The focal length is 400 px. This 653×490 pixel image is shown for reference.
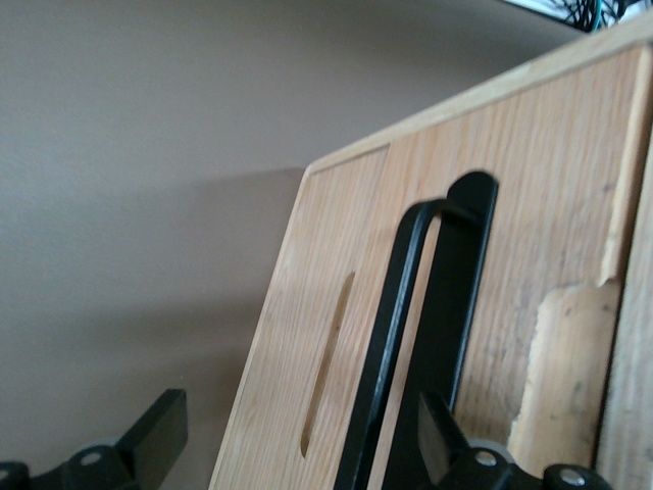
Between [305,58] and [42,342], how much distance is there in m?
0.364

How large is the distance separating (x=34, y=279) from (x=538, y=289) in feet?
1.179

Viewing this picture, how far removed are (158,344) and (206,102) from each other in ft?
0.761

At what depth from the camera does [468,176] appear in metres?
0.180

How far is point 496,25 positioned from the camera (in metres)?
0.531

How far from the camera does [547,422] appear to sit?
130 millimetres

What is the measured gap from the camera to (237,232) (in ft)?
1.294

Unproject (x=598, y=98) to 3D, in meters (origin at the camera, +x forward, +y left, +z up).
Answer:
(0.140, -0.096, 0.054)

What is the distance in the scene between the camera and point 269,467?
0.279 meters

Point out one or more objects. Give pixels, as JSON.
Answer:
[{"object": "black wire", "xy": [584, 14]}]

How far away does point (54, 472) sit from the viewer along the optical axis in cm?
10.3

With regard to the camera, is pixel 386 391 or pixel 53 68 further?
pixel 53 68

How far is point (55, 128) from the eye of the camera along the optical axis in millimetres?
324

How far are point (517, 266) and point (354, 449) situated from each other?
9.4 cm

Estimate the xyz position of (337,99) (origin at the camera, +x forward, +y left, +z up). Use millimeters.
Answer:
(442, -9, 169)

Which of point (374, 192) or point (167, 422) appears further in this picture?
point (374, 192)

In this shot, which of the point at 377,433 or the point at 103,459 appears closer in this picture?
the point at 103,459

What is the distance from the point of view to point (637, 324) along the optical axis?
0.117 metres
